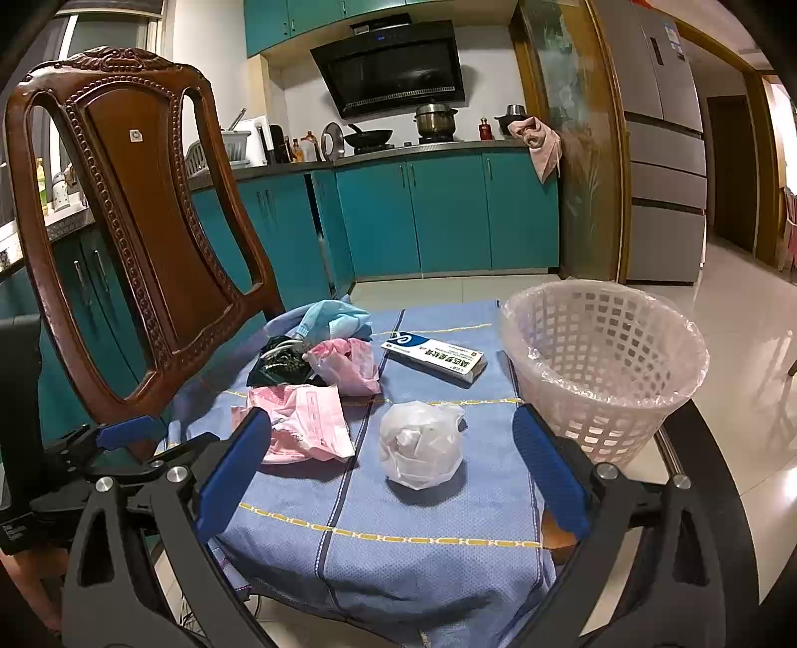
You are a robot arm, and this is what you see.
> How far should the jaws open to grab the pink bag at (344,363), in mm?
61
> Tell me: the pale pink basket or the pink bag at (344,363), which is nearer the camera?
pink bag
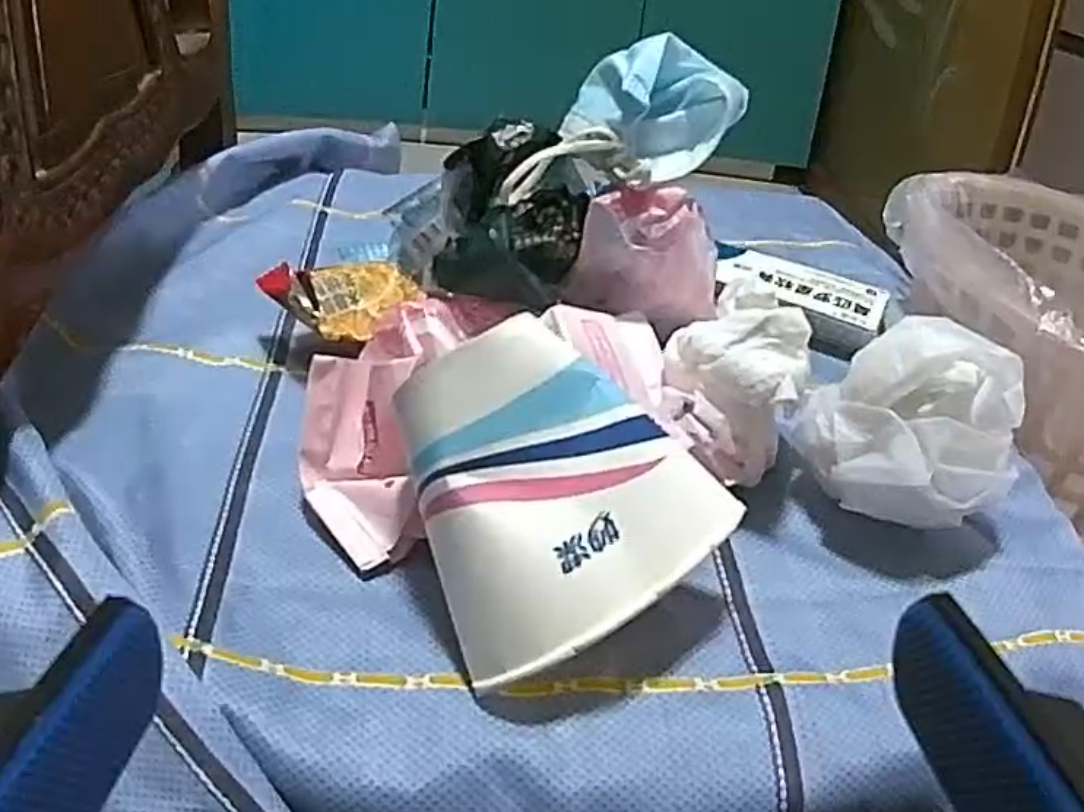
> How far should the jaws open to grab the paper cup, in mm?
71
